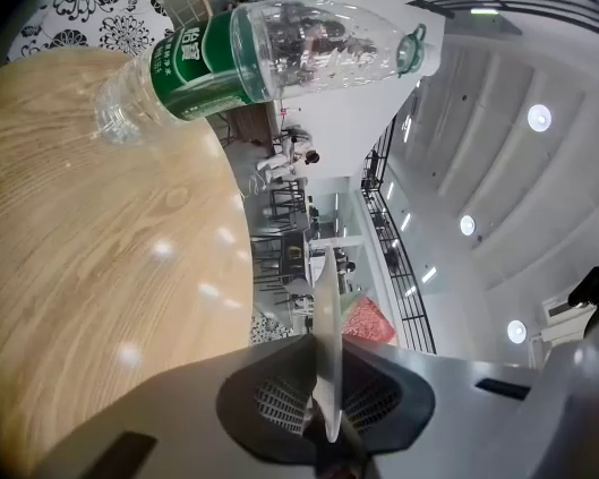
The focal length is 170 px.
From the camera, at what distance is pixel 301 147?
9.016 feet

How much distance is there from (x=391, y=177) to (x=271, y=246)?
5.899 meters

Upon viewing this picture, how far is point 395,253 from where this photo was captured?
4.807 metres

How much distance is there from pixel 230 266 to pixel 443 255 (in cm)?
563.4

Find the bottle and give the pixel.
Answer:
[268, 46]

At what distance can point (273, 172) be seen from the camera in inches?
116.34

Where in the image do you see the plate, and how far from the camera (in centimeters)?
(325,335), 9.0 centimeters

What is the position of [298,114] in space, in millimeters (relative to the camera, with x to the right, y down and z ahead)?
(-68, -2148, 2636)

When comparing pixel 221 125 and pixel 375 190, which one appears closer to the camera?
pixel 221 125

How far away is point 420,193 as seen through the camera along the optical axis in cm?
505.2

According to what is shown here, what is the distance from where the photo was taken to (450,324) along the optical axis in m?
3.176

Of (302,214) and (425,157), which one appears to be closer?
(302,214)

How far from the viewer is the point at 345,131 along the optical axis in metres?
2.998

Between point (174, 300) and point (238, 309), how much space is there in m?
0.190

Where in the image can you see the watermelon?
(368, 318)

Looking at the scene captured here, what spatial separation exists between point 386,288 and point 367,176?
3.923 m

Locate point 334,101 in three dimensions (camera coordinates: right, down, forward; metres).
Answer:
(0.525, -2.358, 2.454)

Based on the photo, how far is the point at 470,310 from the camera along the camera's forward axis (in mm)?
2961

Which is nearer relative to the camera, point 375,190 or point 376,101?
point 376,101

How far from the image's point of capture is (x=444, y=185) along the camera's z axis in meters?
4.235
